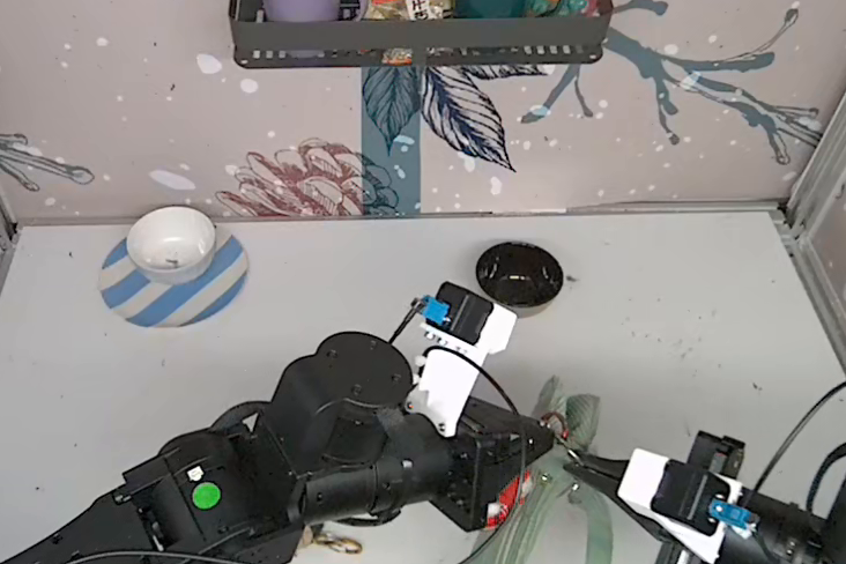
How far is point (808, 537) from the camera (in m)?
0.492
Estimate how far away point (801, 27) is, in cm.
107.3
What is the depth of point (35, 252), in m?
1.211
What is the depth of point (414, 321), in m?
0.531
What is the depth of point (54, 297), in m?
1.153
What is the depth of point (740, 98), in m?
1.173
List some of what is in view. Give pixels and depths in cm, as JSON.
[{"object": "white small bowl", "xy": [173, 243], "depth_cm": 116.1}, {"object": "blue striped saucer", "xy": [139, 297], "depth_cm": 114.0}]
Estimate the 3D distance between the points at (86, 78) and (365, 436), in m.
0.817
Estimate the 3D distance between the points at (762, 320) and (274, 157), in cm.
70.5
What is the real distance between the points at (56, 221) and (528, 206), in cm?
71.1
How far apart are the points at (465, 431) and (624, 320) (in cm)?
66.0
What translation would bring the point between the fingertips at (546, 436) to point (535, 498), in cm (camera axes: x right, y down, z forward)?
-0.2, 5.2, 2.8
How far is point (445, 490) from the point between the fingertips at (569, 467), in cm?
9.9
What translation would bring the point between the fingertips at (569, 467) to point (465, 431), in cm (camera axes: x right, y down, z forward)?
-7.9, -3.5, -5.9
